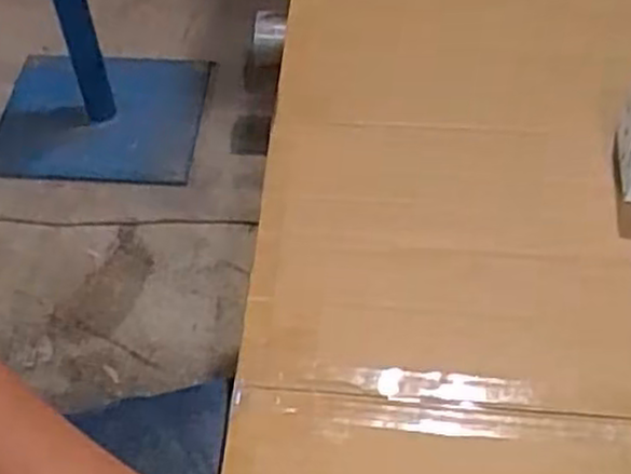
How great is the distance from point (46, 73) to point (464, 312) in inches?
57.15

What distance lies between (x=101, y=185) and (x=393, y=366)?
117.0cm

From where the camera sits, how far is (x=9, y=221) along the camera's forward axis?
1599 millimetres

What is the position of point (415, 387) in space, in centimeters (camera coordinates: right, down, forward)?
(7.1, 10.8, 58.4)

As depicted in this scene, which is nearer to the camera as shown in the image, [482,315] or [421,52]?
[482,315]

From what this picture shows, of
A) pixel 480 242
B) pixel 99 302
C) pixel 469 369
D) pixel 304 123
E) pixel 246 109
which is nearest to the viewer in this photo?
pixel 469 369

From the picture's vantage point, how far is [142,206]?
1.61m

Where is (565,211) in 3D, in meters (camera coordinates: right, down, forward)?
(0.209, -0.022, 0.682)

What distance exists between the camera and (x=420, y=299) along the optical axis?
24.78 inches

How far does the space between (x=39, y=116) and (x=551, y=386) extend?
144.1 cm

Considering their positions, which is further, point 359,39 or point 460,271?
point 359,39

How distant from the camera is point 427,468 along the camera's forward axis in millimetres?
545

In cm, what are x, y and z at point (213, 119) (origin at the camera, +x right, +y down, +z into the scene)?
(-23.2, -26.4, 176.7)

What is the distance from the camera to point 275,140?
28.41 inches

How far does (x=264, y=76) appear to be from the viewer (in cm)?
188.3

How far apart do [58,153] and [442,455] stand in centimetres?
134.4

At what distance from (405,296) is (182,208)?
3.429ft

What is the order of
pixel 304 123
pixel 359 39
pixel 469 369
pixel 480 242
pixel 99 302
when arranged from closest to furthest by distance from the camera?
pixel 469 369 < pixel 480 242 < pixel 304 123 < pixel 359 39 < pixel 99 302

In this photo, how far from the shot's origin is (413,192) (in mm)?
687

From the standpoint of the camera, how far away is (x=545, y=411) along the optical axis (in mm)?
573

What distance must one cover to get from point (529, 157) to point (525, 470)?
289 millimetres

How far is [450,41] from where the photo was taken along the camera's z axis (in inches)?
31.78
